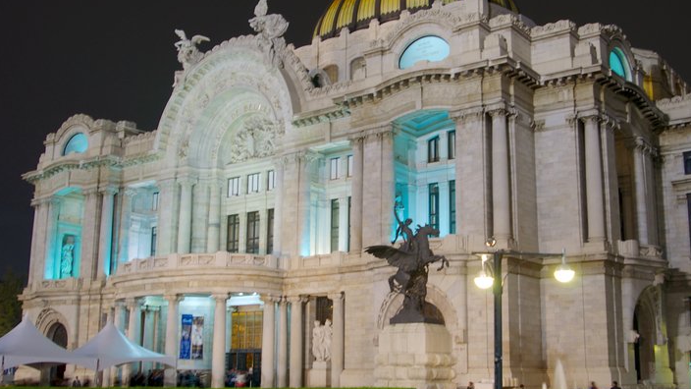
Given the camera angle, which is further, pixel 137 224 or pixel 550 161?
pixel 137 224

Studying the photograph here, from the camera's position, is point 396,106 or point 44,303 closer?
point 396,106

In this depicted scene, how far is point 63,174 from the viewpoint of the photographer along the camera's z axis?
5696 cm

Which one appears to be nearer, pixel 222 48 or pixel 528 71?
pixel 528 71

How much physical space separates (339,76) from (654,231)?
77.9 feet

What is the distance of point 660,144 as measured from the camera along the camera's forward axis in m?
45.5

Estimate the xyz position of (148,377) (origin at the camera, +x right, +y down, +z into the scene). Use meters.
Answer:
(-10.32, 9.62, 43.85)

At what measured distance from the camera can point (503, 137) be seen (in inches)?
1477

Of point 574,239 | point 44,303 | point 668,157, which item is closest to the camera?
point 574,239

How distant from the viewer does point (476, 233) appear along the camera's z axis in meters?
36.5

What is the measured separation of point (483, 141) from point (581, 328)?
9.49 meters

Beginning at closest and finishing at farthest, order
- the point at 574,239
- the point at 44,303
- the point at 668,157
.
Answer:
the point at 574,239
the point at 668,157
the point at 44,303

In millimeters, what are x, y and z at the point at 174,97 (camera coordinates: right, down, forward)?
(-10404, -5880, 51118)

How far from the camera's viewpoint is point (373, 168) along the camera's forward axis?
4102cm

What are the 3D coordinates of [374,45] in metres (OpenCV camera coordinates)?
(1.51, -7.68, 42.86)

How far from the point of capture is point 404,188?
1703 inches

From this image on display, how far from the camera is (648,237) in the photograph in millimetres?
41187

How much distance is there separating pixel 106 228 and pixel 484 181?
27844mm

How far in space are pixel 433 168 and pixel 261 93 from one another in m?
11.7

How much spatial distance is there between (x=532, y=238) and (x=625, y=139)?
871 cm

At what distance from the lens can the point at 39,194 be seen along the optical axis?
194ft

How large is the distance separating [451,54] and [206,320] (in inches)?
836

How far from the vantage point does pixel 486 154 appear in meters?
37.5
